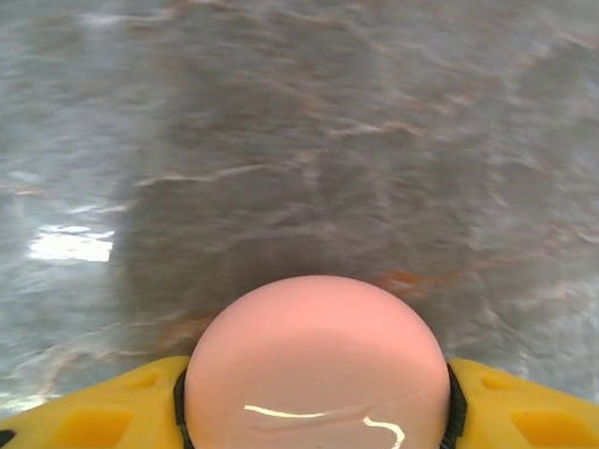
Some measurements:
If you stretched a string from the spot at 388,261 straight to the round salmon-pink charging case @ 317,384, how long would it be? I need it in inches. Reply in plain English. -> Measured in 3D, the distance from the spot at 388,261 to the round salmon-pink charging case @ 317,384 is 1.1 in.
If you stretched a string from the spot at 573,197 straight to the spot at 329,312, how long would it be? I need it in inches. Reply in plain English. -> Measured in 3D, the distance from the spot at 573,197 to the spot at 329,312 is 2.0 in.
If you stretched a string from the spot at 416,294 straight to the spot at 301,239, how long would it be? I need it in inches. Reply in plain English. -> Measured in 3D, the distance from the spot at 416,294 to the spot at 301,239 is 1.0 in.
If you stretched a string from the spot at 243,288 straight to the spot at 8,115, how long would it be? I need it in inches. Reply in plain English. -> Measured in 3D, the distance from the spot at 243,288 to the spot at 8,115 is 1.9 in.
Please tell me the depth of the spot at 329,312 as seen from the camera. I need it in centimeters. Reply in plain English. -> In this image, the depth of the spot at 329,312 is roughly 7.6 cm.
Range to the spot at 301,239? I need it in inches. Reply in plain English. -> Relative to the camera, the spot at 301,239 sits at a depth of 3.3 in.
